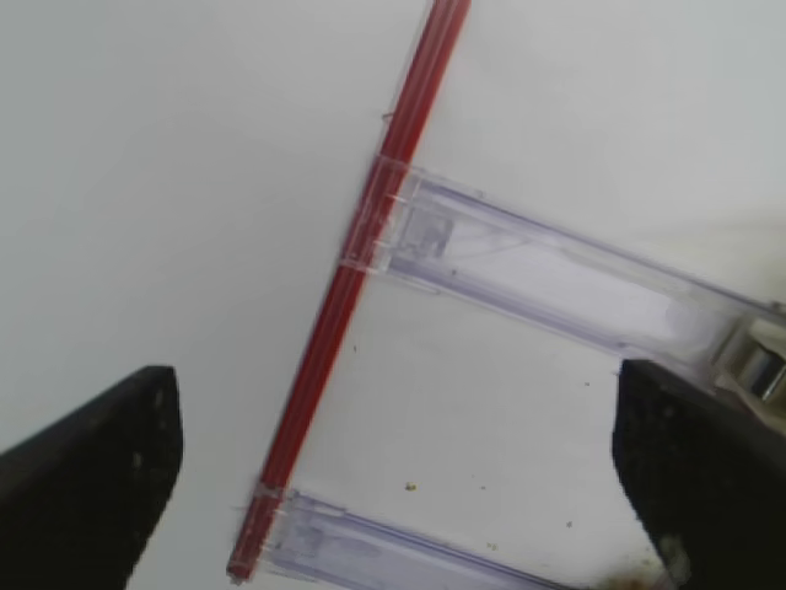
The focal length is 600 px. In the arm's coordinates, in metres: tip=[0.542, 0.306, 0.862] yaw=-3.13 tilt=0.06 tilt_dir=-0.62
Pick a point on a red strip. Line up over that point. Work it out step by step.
Red strip: at (446, 19)
Where the gripper would land: (407, 260)
Offset right in the image ≈ 0.011 m
Offset up in the image ≈ 0.076 m
Image right, in the arm's axes = (cos(yaw), sin(yaw)) = (cos(-3.13), sin(-3.13)) = (-1.000, -0.012)
Image up, in the arm's axes = (-sin(yaw), cos(yaw)) = (0.012, -1.000)
Move = offset right · image right + offset up · image up = 0.011 · (-1.000, -0.012) + 0.076 · (0.012, -1.000) = (-0.010, -0.076) m
New position = tip + move = (0.542, 0.306) + (-0.010, -0.076) = (0.532, 0.230) m
Length of the move = √((-0.010)² + (-0.076)²) = 0.077 m
Lined up to begin with (within 0.02 m)? 0.077 ≥ 0.02, so no
